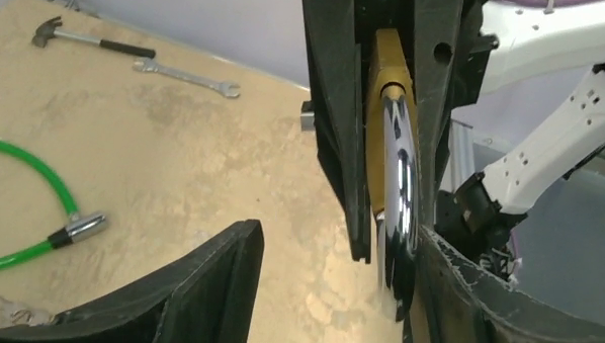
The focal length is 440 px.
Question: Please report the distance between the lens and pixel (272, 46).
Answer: Pixel (272, 46) sits about 803 mm away.

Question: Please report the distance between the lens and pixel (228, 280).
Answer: Pixel (228, 280) sits about 114 mm away.

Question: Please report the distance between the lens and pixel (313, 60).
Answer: Pixel (313, 60) sits about 184 mm away.

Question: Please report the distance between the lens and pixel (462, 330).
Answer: Pixel (462, 330) sits about 72 mm away.

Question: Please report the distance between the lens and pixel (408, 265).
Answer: Pixel (408, 265) sits about 105 mm away.

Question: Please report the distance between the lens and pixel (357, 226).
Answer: Pixel (357, 226) sits about 170 mm away.

